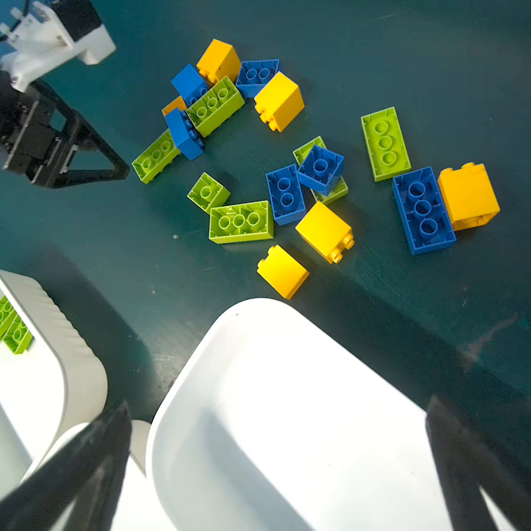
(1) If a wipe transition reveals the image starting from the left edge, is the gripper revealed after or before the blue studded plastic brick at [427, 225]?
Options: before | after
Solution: before
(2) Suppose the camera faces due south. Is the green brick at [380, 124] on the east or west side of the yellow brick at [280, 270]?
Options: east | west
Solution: west
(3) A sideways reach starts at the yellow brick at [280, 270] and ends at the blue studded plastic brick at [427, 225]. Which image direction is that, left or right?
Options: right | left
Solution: right
